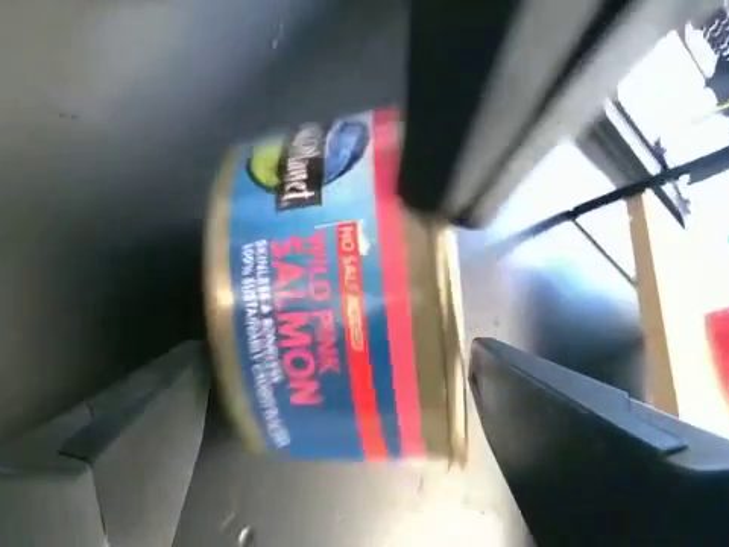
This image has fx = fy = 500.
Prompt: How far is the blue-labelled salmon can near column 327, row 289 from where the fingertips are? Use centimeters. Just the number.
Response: 2.9

